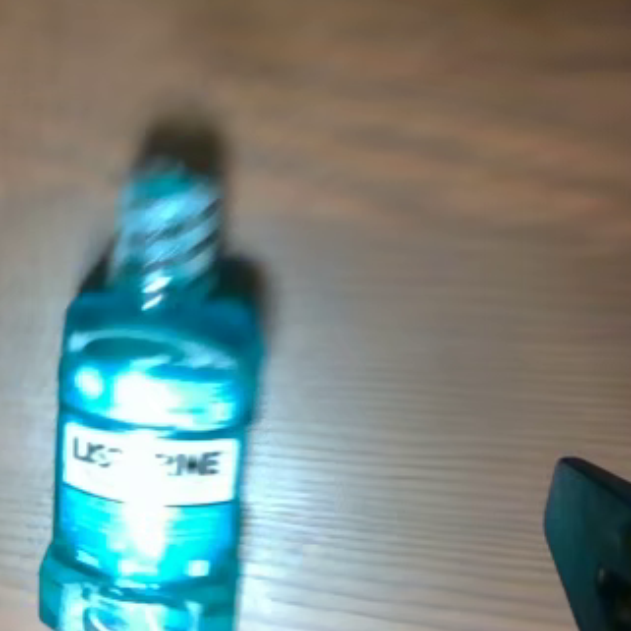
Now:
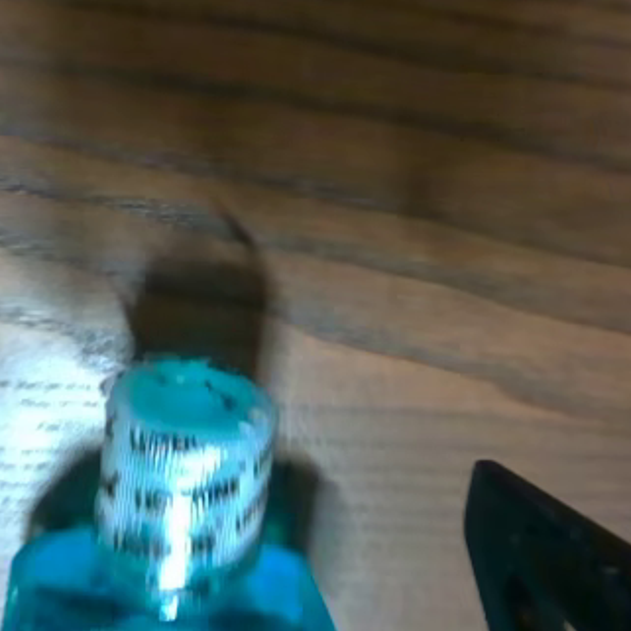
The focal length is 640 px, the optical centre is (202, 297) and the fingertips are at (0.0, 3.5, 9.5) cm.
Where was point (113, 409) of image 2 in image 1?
[123, 190]
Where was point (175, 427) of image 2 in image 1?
[153, 192]
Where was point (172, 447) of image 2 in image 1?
[149, 204]
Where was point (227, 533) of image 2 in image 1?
[182, 257]
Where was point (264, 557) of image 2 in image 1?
[220, 307]
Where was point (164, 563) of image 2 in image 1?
[145, 276]
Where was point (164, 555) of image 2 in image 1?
[145, 272]
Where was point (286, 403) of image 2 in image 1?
[239, 215]
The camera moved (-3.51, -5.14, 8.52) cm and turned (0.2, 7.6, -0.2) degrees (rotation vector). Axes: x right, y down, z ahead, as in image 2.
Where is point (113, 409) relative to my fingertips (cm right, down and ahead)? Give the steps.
In image 1: (123, 190)
Lens distortion: small
Without the rotation = (123, 190) rotated by (-0.2, -7.6, 0.2) degrees = (35, 189)
Disparity in y = 189 - 409 = -220 px
Pixels from centre = 189 - 297 = -108 px
Depth = (focal length × move down - pixels from centre × move ahead) / disparity = (640 × (-5.14) - (-108) × 8.52) / (-220) = (-3289.6 - (-920.16)) / (-220) = -2369.44 / (-220) = 10.8 cm
Right of the camera = (x - centre x) × depth / focal length = (113 - 202) × 10.8 / 640 = -1.5 cm
Down from the camera = (y - centre y) × depth / focal length = (409 - 297) × 10.8 / 640 = 1.9 cm
From the fingertips = (right, down, depth) - fingertips = (-1.5, 1.9, 10.8) - (0.0, 3.5, 9.5) = (-1.5, -1.6, 1.3) cm
Between the fingers? no
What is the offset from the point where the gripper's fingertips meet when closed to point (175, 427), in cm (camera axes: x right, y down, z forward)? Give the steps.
In image 1: (153, 192)
Lens distortion: small
Without the rotation = (153, 192) rotated by (-0.2, -7.6, 0.2) degrees = (67, 192)
Disparity in y = 192 - 427 = -235 px
Pixels from centre = 192 - 297 = -105 px
Depth = (focal length × move down - pixels from centre × move ahead) / disparity = (640 × (-5.14) - (-105) × 8.52) / (-235) = (-3289.6 - (-894.6)) / (-235) = -2395 / (-235) = 10.2 cm
Right of the camera = (x - centre x) × depth / focal length = (175 - 202) × 10.2 / 640 = -0.4 cm
Down from the camera = (y - centre y) × depth / focal length = (427 - 297) × 10.2 / 640 = 2.1 cm
From the fingertips = (right, down, depth) - fingertips = (-0.4, 2.1, 10.2) - (0.0, 3.5, 9.5) = (-0.4, -1.4, 0.7) cm
Between the fingers? maybe
